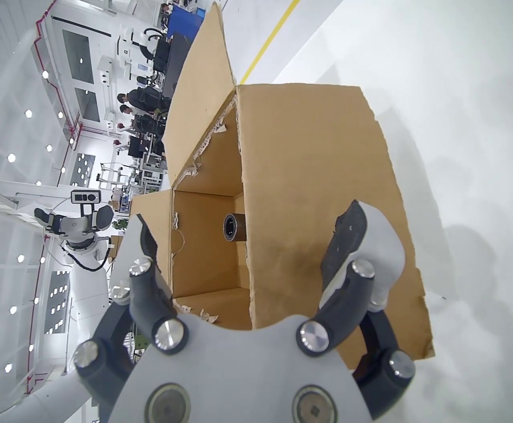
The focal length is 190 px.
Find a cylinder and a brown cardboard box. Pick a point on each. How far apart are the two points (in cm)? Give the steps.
Cylinder: pixel (234, 226), depth ≈ 33.5 cm
Brown cardboard box: pixel (291, 154), depth ≈ 15.2 cm
Gap across the image ≈ 10.0 cm
Depth gap = 33.5 - 15.2 = 18.3 cm
Distance = √(gap across the image² + depth gap²) = √(10.0² + 18.3²) = 20.9 cm
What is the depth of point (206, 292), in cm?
39.7
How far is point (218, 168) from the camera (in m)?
0.325
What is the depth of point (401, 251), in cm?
7.5
